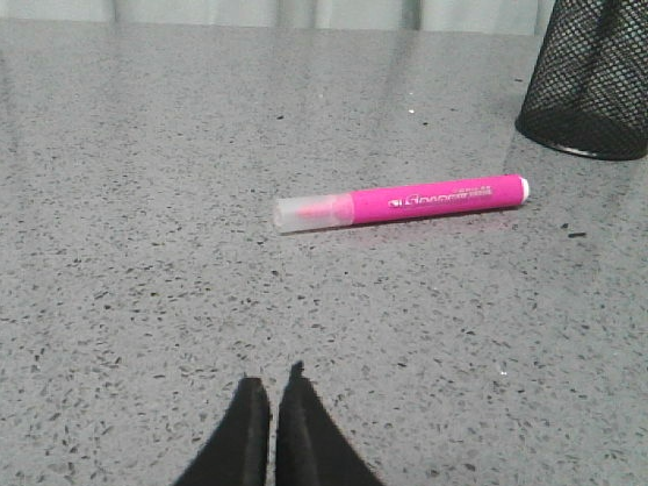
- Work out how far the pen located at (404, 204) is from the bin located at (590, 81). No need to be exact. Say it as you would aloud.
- sixteen centimetres
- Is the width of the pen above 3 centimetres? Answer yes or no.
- no
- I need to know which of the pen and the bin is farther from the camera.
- the bin
